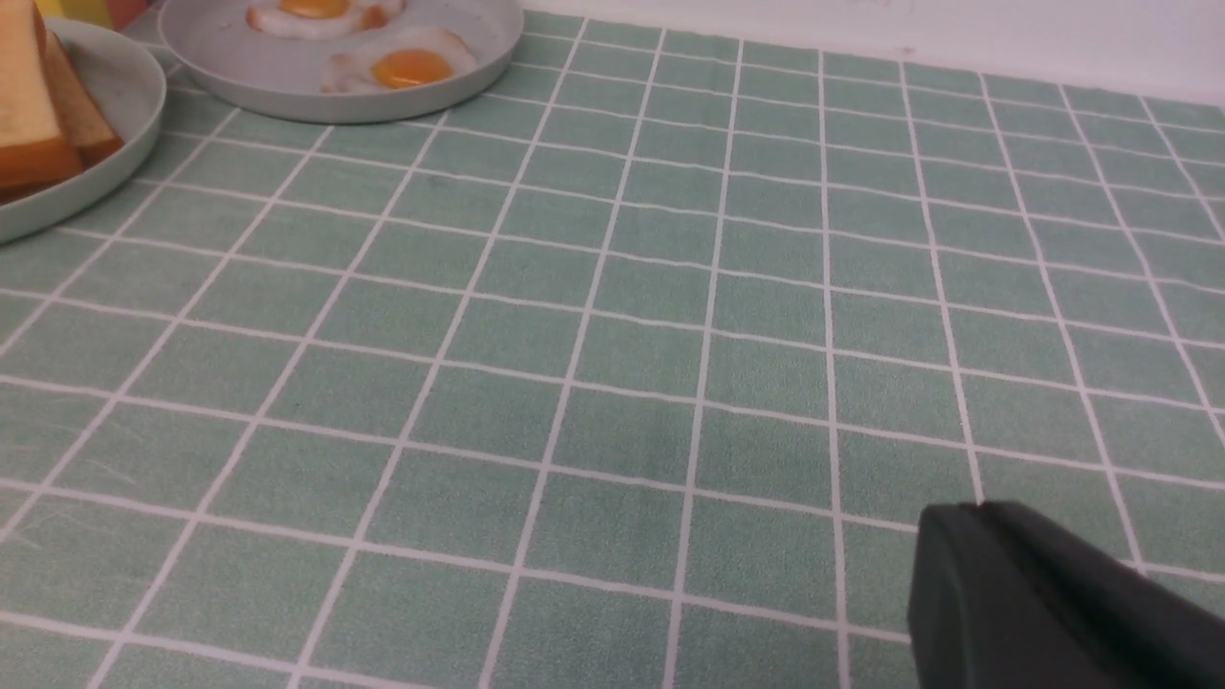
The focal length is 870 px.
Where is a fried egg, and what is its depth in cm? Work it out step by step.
Location: (410, 58)
Opposite edges: (324, 75), (466, 45)
Size in the image = sqrt((466 - 324)**2 + (75 - 45)**2) = 145 px
Actual size ~ 7.9 cm
Depth = focal length * actual size / size in the image = 870 * 7.9 / 145 = 47.4 cm
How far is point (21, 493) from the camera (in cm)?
26.3
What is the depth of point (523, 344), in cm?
32.8
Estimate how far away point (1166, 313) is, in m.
0.375
